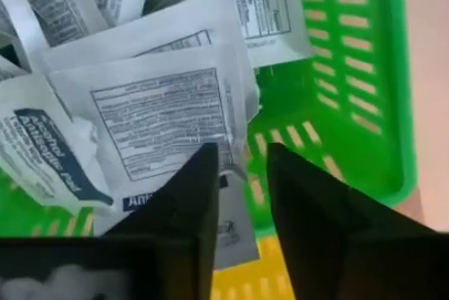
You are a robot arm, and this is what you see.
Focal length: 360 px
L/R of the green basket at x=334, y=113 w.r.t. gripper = right
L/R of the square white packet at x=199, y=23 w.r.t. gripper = left
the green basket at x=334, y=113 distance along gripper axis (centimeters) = 3
